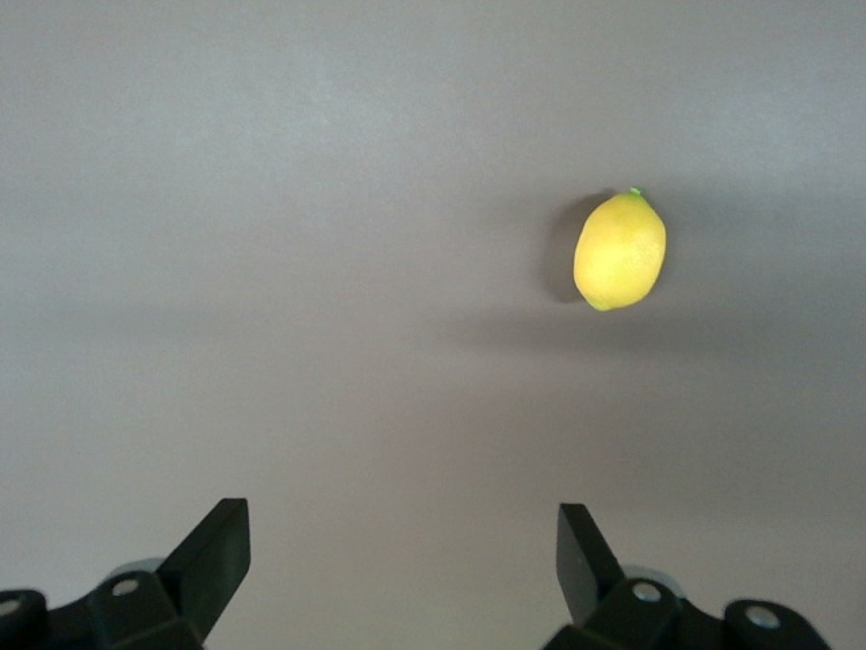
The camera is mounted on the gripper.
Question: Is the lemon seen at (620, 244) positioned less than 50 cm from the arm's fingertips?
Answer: yes

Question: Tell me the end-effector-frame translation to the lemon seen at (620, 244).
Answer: right by 14.0 cm, up by 10.5 cm, forward by 21.8 cm

